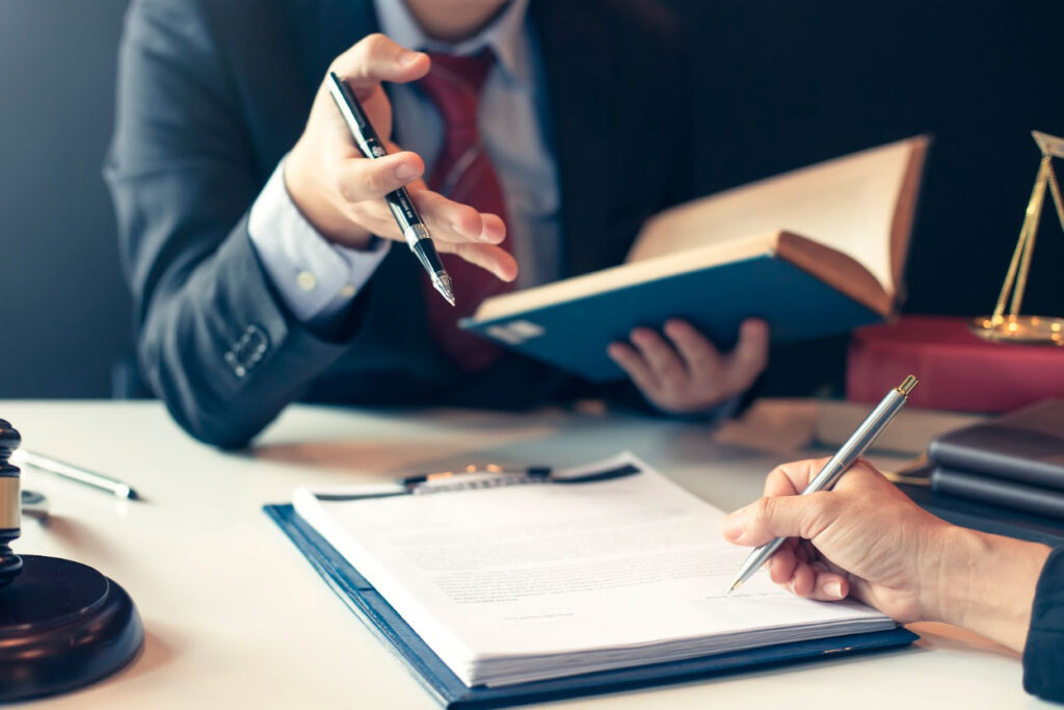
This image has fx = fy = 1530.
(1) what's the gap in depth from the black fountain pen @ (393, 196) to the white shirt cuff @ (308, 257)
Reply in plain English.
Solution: About 4.9 in further away.
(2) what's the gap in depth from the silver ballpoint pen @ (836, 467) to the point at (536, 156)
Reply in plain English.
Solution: About 19.8 in further away.
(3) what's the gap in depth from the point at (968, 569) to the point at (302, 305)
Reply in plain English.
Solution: About 9.6 in further away.
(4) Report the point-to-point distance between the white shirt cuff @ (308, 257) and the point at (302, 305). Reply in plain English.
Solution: 1.6 in or so.
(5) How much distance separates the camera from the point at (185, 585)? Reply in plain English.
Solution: 27.3 in or so.
